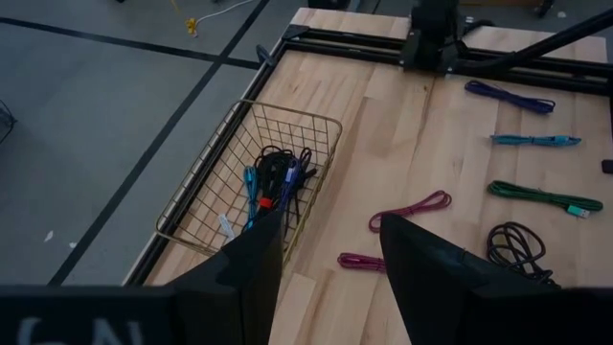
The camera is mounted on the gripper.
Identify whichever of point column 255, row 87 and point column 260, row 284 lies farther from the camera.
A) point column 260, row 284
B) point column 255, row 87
B)
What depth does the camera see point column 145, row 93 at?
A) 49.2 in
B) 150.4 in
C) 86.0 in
C)
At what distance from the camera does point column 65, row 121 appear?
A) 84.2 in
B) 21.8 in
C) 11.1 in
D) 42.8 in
A)
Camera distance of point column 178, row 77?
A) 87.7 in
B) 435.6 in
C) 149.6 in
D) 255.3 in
A)
